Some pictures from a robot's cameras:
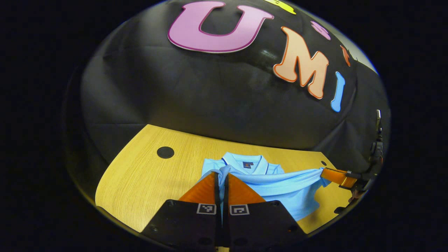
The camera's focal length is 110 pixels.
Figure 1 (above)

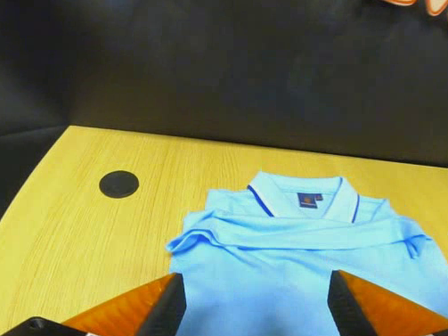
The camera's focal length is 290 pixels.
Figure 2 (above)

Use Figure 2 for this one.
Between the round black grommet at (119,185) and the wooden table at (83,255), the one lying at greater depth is the round black grommet.
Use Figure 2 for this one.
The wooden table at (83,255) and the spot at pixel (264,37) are 375 mm apart.
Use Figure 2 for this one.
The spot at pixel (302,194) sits 378 mm from the camera.
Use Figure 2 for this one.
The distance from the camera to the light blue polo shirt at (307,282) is 272 mm.
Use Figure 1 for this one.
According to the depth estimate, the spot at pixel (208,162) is 292 mm from the camera.
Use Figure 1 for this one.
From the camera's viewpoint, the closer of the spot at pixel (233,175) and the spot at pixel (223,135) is the spot at pixel (233,175).
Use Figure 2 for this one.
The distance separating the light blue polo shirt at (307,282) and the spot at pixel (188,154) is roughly 265 mm.
